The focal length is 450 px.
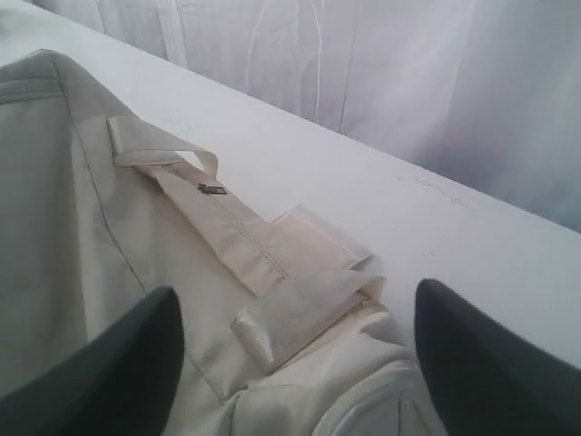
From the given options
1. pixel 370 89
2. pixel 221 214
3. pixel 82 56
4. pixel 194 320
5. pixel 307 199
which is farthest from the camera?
pixel 82 56

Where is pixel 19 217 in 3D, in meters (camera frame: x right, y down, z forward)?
(-0.195, 0.013, 0.326)

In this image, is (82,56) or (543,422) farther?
(82,56)

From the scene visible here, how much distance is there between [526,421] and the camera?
0.218ft

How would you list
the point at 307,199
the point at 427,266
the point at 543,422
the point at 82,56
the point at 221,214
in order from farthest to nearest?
the point at 82,56 → the point at 307,199 → the point at 427,266 → the point at 221,214 → the point at 543,422

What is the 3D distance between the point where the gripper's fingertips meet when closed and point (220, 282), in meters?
0.252

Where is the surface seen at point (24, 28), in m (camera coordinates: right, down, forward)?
(-0.539, -0.348, 0.916)

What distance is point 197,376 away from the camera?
0.982 feet

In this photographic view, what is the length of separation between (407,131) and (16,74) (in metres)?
0.518

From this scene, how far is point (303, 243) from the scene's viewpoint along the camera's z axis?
508mm

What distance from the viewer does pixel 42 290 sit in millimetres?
321

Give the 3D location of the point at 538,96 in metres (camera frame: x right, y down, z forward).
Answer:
(0.298, -0.124, 0.541)

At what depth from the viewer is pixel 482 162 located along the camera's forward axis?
0.635 metres

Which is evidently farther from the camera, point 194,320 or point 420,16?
point 420,16

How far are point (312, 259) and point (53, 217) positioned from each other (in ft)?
0.850

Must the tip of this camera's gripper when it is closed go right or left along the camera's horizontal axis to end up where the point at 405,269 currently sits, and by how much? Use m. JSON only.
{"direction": "right", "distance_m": 0.125}

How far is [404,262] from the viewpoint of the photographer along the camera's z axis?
0.497m

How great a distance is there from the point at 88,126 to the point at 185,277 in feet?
0.540

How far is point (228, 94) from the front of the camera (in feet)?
2.480

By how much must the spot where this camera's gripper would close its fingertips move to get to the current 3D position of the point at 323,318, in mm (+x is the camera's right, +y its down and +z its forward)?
(23, 53, 206)

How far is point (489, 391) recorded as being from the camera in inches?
3.11

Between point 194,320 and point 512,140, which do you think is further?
point 512,140

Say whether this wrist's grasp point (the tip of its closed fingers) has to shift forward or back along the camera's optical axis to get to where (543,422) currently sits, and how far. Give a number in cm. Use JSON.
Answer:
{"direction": "back", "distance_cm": 5.9}

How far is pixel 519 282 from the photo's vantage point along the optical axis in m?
0.483

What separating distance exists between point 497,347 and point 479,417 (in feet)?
0.047

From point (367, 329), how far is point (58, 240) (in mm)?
237

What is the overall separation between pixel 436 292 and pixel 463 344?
0.059ft
